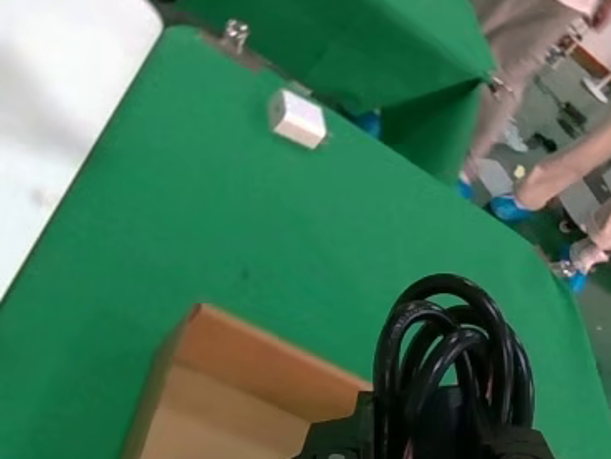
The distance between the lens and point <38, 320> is 39 cm.
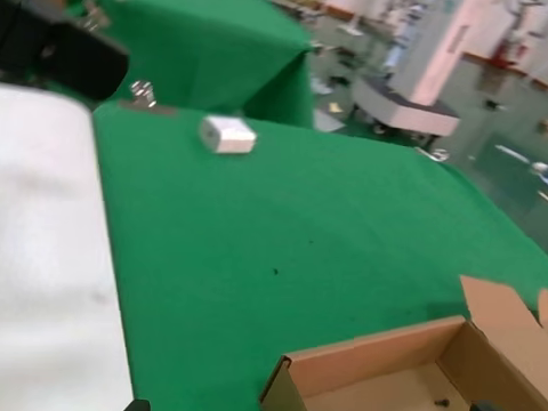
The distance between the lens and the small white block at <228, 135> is 55 cm.
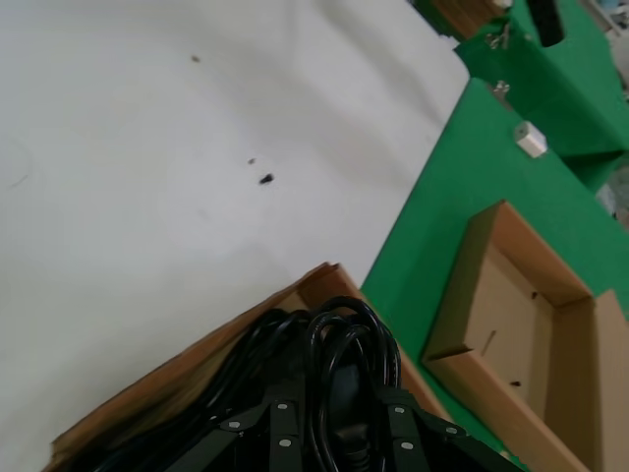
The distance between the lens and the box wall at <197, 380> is 24 cm.
